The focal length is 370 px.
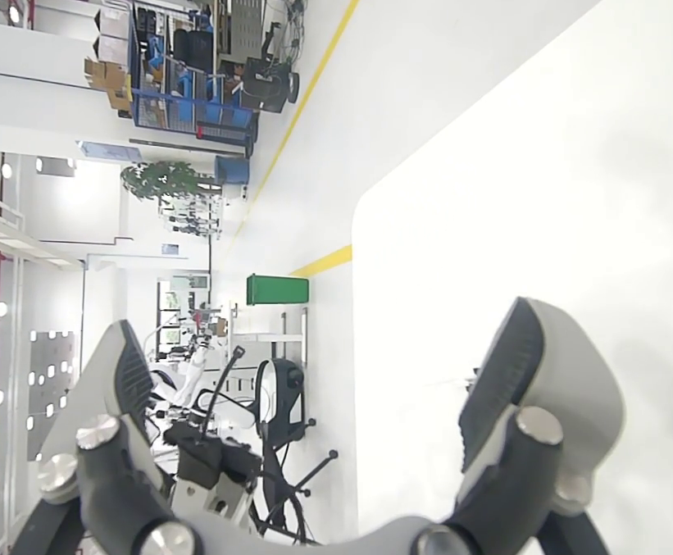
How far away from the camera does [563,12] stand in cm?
110.2

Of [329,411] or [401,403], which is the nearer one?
[401,403]

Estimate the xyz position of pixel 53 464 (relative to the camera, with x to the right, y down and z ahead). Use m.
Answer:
(-0.060, 0.040, 0.071)

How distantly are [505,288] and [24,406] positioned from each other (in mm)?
7824

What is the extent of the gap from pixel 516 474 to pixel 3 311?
7948 mm

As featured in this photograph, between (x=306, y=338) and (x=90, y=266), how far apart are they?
5.449 m

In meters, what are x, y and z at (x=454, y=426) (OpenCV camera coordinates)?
(0.111, 0.144, 0.350)

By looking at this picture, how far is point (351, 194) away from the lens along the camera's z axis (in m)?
2.283

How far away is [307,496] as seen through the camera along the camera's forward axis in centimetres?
273.8

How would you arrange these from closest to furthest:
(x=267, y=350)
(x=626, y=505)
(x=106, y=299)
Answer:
1. (x=626, y=505)
2. (x=267, y=350)
3. (x=106, y=299)

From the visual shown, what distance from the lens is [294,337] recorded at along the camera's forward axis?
2.940m

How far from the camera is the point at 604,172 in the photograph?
0.808 ft

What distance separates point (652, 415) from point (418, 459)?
0.783ft

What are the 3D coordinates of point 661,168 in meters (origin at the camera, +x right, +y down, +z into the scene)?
(0.176, -0.058, 0.219)

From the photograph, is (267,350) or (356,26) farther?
(267,350)

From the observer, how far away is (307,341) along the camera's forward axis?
2959 mm

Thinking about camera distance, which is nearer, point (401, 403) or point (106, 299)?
point (401, 403)

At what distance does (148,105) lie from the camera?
4659mm

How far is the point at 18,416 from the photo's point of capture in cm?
549.4

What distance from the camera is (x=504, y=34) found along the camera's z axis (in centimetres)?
128.4

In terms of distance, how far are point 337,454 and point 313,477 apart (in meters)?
0.556

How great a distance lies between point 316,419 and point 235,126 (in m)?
4.090

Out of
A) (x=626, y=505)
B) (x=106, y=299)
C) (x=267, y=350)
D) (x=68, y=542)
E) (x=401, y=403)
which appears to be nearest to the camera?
(x=68, y=542)
